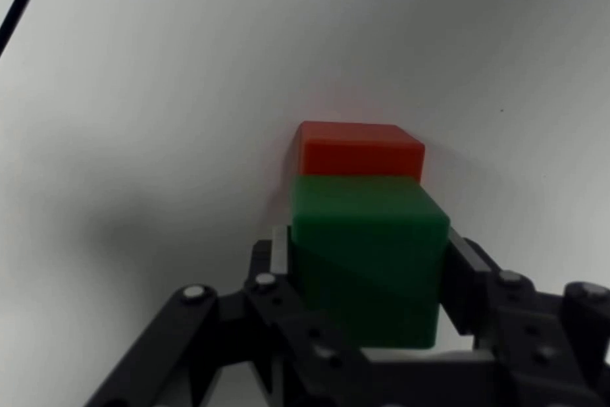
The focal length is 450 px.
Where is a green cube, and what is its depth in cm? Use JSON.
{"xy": [370, 222], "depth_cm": 14.4}
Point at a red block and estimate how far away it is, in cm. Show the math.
Pixel: (346, 149)
Edge pixels: (300, 146), (423, 154)
Span in pixels = sqrt((423 - 300)^2 + (154 - 146)^2) = 123 px
Actual span: about 5.2 cm
Distance = focal length * actual span / span in pixels = 450 * 5.2 / 123 = 19.0 cm
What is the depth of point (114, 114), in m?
0.23
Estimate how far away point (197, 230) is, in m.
0.25
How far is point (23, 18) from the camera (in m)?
0.22
